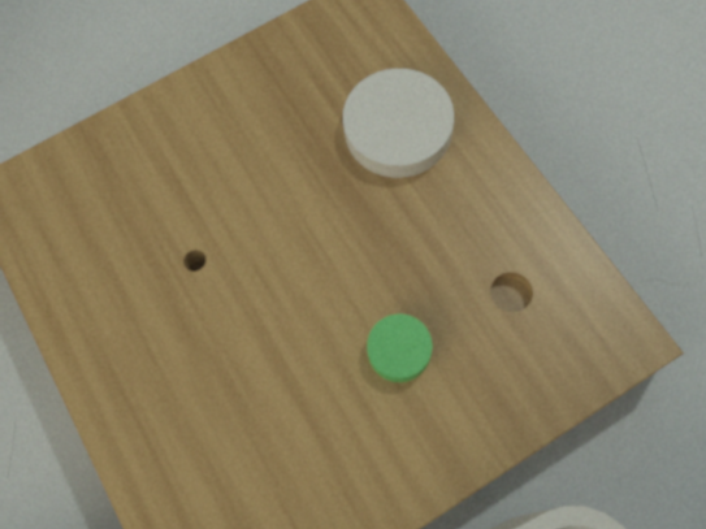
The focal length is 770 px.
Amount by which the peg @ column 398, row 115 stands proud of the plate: 1cm
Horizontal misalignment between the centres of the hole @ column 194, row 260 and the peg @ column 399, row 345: 7cm
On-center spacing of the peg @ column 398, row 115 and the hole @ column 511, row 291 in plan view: 7cm
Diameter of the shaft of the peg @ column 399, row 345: 2cm
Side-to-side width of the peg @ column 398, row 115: 4cm
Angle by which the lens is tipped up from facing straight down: 20°
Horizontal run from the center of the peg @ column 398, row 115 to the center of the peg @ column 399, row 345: 8cm
